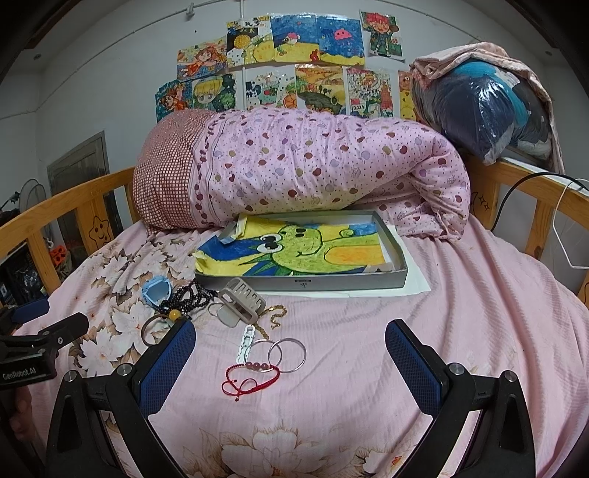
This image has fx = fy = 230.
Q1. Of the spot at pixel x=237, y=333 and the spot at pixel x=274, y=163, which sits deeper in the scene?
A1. It's the spot at pixel x=274, y=163.

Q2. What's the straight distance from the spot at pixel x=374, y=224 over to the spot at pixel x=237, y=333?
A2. My estimate is 385 mm.

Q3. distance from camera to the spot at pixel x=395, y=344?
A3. Looks like 94 mm.

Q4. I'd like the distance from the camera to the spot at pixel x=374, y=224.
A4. Estimated at 498 mm.

